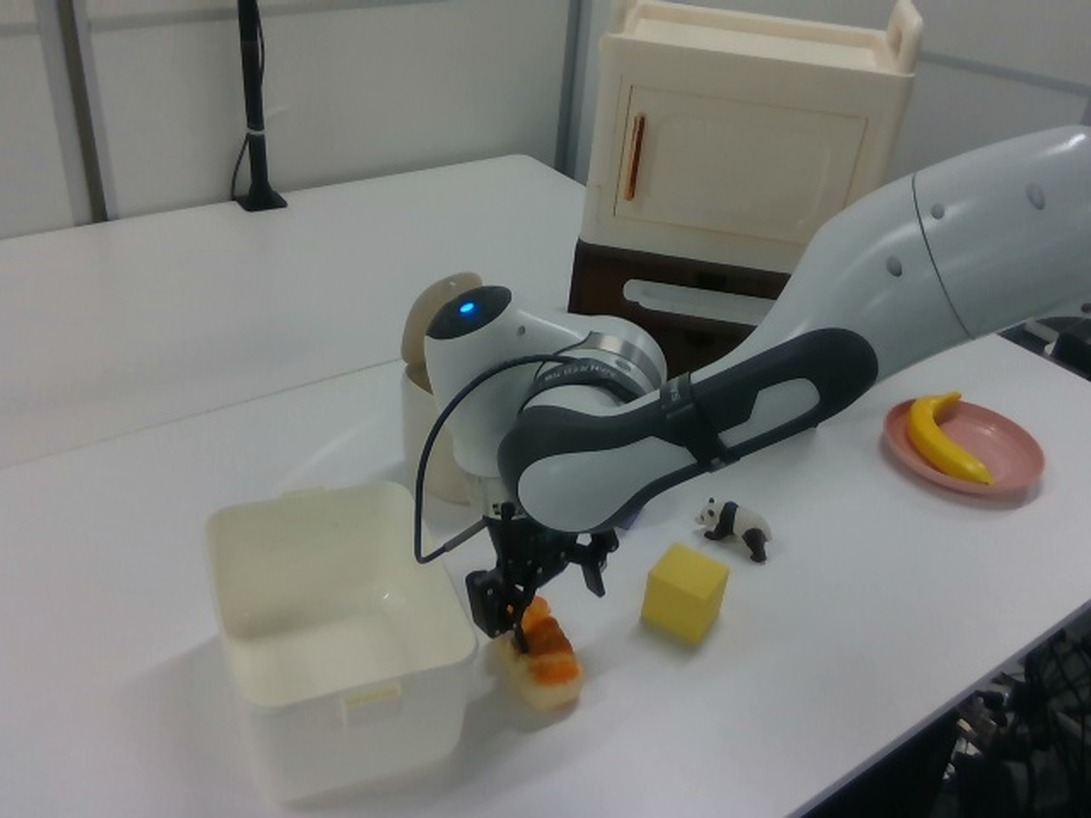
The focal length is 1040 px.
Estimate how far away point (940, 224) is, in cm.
59.6
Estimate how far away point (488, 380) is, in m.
0.753
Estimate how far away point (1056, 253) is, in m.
0.575
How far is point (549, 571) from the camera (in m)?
0.917
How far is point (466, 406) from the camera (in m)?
0.767
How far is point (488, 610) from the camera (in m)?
0.887
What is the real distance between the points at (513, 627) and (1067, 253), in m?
0.542
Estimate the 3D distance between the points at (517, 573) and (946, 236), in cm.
46.0
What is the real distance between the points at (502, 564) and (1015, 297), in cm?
47.4
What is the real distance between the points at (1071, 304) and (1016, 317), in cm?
3.2
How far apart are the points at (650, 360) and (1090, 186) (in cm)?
30.3
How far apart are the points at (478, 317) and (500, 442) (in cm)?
10.3
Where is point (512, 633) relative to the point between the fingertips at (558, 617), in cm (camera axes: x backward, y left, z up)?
4.3, 4.1, -0.5
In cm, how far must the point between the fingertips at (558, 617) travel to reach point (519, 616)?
6.6
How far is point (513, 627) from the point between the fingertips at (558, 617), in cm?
6.7
